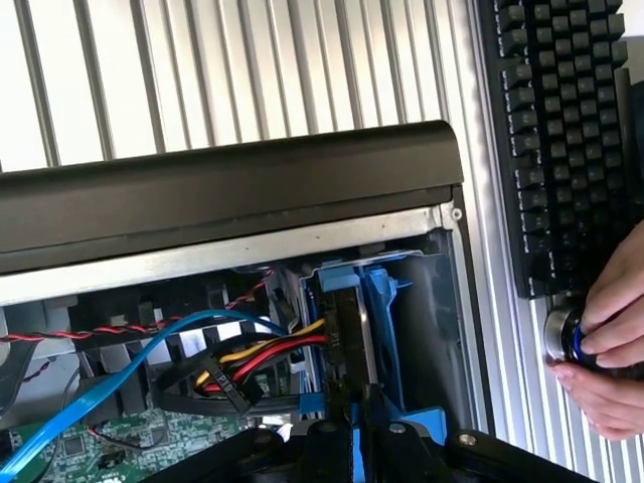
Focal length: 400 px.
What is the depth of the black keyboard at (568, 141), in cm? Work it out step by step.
True span ≈ 10.8 cm
Opposite edges: (498, 150), (621, 135)
Span in the image = √((621 − 498)² + (150 − 135)²) = 124 px
Distance from the camera = focal length × true span / span in the image = 400 × 10.8 / 124 = 34.8 cm
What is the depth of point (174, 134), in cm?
31.0
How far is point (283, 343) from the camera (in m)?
0.150
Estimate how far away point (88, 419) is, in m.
0.215
